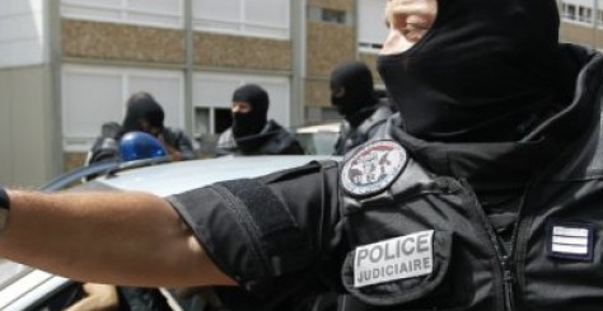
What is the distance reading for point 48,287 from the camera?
1847 millimetres

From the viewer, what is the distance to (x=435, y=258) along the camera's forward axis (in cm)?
123

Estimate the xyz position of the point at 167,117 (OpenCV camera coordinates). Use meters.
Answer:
(-2.98, -0.85, 16.36)

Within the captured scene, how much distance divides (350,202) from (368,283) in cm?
15

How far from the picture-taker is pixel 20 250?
1.17 metres

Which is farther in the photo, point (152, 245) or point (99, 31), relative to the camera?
point (99, 31)

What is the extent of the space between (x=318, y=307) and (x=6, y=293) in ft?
2.87

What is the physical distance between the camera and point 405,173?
52.0 inches

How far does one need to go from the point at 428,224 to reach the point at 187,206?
1.41ft

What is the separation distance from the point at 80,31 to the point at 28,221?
46.9 ft

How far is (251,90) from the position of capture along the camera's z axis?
524 cm

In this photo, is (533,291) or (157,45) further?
(157,45)

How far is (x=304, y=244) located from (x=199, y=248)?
19 cm

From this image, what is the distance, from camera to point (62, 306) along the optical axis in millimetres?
2346

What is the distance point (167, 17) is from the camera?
1620cm

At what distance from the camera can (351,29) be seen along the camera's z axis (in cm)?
2097

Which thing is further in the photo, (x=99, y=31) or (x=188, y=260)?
(x=99, y=31)

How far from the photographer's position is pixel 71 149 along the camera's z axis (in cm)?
1462

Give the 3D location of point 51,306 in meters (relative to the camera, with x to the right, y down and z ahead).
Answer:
(-0.77, 0.47, 2.26)

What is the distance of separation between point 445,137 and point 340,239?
0.26m

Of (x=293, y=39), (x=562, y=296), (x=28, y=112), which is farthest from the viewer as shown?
(x=293, y=39)

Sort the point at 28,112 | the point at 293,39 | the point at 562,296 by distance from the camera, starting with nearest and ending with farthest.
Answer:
1. the point at 562,296
2. the point at 28,112
3. the point at 293,39

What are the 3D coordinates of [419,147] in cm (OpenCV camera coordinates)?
(20, -1, 134)
